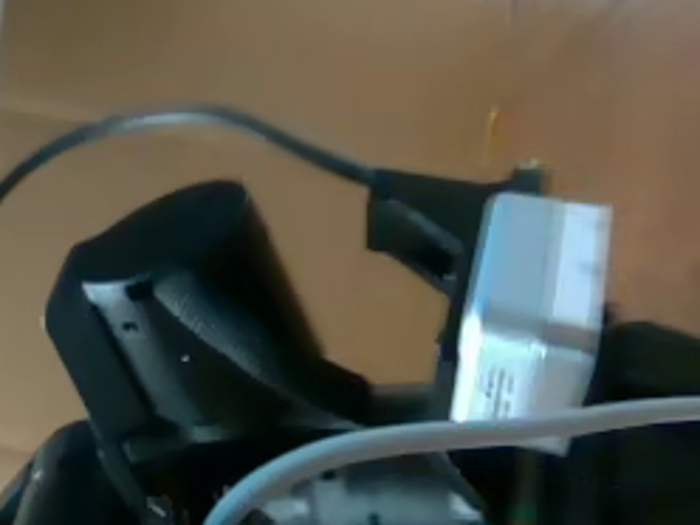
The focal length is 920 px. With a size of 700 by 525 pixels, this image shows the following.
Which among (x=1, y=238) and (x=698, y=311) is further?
(x=1, y=238)

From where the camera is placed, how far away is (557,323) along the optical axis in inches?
7.23

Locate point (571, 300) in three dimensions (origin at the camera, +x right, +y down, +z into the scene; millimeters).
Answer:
(41, 7, 187)

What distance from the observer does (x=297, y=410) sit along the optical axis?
0.263 metres

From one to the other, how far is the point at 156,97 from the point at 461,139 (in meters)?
0.348

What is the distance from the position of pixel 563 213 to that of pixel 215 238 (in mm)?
94

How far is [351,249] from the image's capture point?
1.042 m

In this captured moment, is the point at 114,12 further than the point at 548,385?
Yes

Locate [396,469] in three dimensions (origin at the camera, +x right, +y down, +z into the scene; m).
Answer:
(0.011, 0.055, 0.252)

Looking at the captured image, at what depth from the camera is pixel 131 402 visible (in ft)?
0.850

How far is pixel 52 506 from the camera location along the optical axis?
0.950ft

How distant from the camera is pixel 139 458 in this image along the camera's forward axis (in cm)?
27.0

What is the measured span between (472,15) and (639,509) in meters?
0.930

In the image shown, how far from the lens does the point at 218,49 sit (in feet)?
3.402

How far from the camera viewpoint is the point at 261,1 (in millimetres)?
1048

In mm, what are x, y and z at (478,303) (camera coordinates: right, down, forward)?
(24, 8, 184)

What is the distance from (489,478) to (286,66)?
86.6cm

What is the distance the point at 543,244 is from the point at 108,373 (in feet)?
0.423

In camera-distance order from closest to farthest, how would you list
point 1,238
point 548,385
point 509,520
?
point 548,385, point 509,520, point 1,238

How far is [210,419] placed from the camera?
254 millimetres

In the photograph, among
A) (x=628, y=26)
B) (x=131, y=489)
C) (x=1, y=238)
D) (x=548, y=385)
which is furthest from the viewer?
(x=1, y=238)

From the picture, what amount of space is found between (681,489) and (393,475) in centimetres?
7.0
